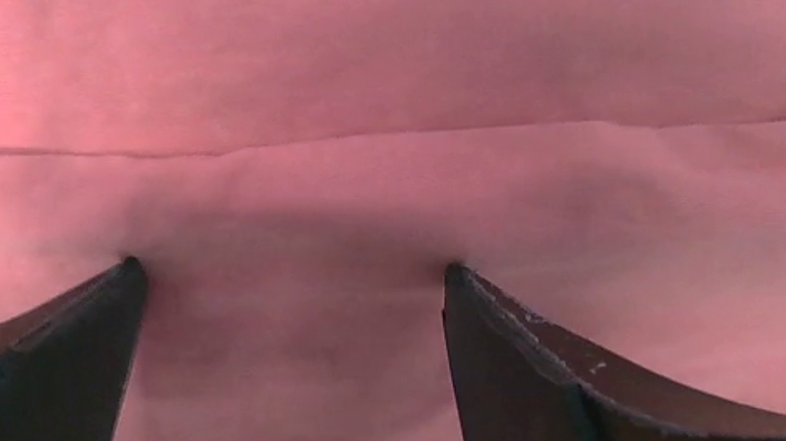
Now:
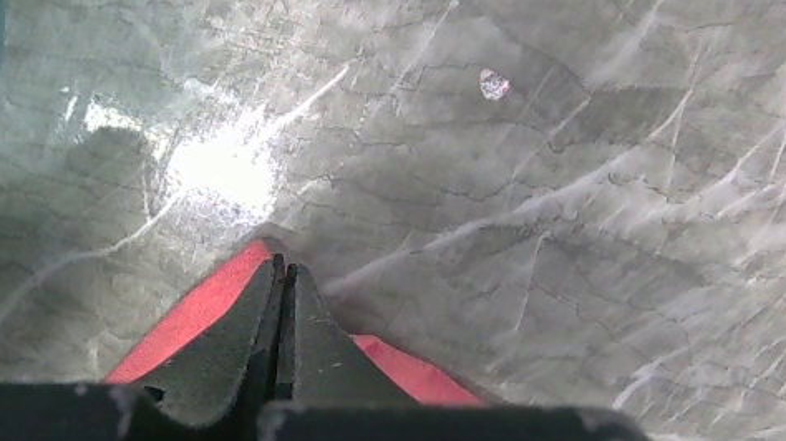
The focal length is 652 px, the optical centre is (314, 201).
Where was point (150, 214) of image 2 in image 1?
out of view
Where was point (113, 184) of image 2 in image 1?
out of view
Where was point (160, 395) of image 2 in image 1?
on the gripper
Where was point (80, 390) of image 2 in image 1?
on the gripper
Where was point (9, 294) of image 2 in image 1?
out of view
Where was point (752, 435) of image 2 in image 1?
out of view
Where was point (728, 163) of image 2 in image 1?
out of view
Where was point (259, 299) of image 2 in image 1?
on the gripper
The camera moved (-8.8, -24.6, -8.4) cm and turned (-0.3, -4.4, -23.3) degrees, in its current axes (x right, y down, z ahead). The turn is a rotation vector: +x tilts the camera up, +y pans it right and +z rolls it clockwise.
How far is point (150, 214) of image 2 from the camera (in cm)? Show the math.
Match in image 1: out of view, so can't triangulate
Estimated depth: about 16.8 cm
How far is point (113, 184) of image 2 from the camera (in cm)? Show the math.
Match in image 1: out of view, so can't triangulate
Estimated depth: about 16.6 cm
